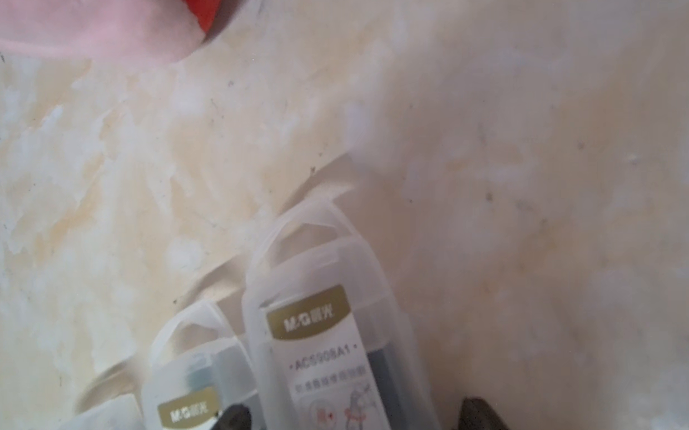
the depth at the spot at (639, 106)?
I'd estimate 3.4 inches.
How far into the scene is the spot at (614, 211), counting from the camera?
Close to 3.5 inches.
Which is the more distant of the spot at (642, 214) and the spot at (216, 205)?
the spot at (216, 205)
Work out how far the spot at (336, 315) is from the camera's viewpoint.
Roughly 4.2 inches.
